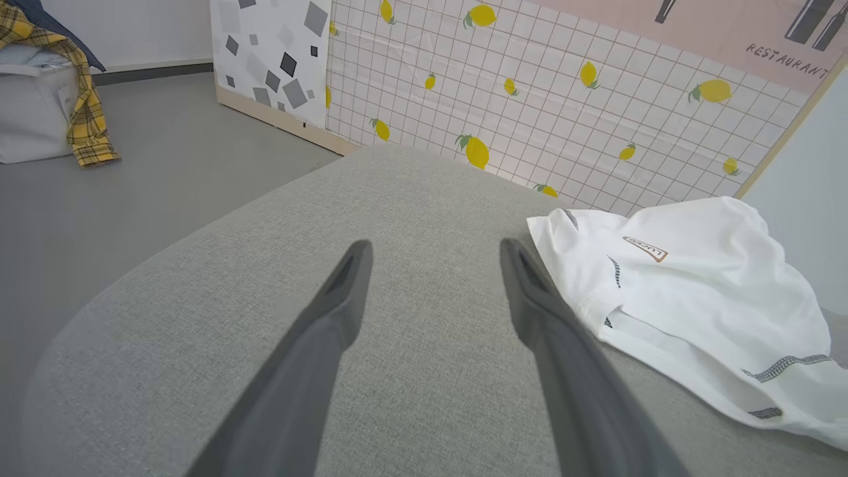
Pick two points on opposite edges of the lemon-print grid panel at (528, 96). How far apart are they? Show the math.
Physical span ≈ 122.5 cm
Opposite edges: (330, 42), (760, 160)
Apparent span = √((760 - 330)² + (160 - 42)²) = 446 px
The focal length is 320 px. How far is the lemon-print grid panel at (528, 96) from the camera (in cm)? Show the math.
Distance from the camera = focal length · physical span / apparent span = 320 · 122.5 / 446 = 87.9 cm
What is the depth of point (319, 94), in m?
1.129
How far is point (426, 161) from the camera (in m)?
0.500
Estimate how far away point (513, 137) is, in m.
0.950
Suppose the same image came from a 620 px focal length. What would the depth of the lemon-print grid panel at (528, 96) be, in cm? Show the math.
Distance from the camera = focal length · physical span / apparent span = 620 · 122.5 / 446 = 170.3 cm
